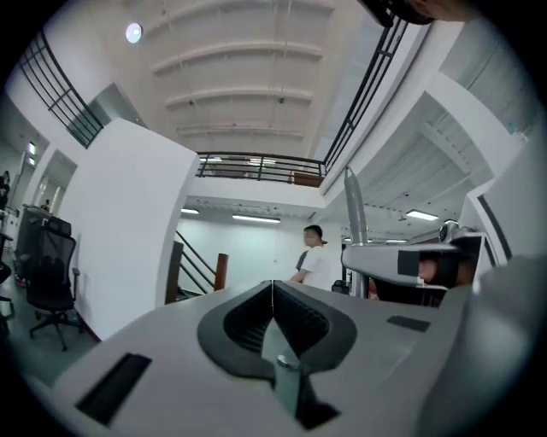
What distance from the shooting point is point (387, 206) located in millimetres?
2454

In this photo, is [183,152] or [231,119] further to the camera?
[231,119]

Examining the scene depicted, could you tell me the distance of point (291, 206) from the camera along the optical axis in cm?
255.4

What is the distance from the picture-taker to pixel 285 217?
143.94 inches

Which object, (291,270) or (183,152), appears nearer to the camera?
(183,152)

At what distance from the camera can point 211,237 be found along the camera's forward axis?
3.311 meters

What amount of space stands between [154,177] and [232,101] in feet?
14.902

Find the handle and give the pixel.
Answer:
[354,205]

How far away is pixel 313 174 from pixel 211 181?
234.5cm

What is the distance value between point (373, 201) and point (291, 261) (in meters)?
2.486

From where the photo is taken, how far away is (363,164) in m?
1.284

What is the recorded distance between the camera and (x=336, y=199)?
205.1 centimetres

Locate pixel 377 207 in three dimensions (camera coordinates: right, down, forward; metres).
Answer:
(2.522, -0.230, 2.584)

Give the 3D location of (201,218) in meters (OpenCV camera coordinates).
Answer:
(-2.034, 0.045, 3.421)

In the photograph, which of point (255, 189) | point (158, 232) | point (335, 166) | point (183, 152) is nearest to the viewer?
point (158, 232)

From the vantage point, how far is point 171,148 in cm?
99.3

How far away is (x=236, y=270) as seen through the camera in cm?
315.4

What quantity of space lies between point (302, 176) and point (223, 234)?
2526 millimetres
